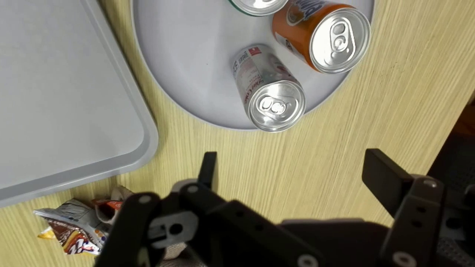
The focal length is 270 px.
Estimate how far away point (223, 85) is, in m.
0.339
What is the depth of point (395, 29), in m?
0.338
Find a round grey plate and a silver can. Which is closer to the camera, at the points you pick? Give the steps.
Round grey plate: at (193, 33), depth ≈ 30.2 cm
Silver can: at (269, 87), depth ≈ 23.5 cm
Compare the depths: 23.5 < 30.2
Answer: silver can
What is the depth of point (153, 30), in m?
0.290
